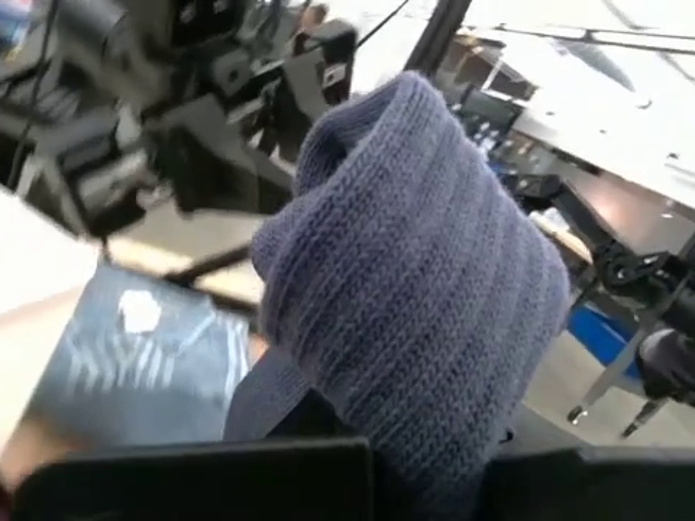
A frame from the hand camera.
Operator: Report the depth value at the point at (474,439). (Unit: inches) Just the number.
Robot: 2.4
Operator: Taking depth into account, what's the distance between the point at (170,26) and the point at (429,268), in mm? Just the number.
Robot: 207
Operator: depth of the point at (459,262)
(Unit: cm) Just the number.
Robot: 7.1
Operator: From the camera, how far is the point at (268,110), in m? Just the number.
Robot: 0.259
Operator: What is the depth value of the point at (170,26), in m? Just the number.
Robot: 0.218
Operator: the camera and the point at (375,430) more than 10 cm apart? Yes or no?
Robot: No
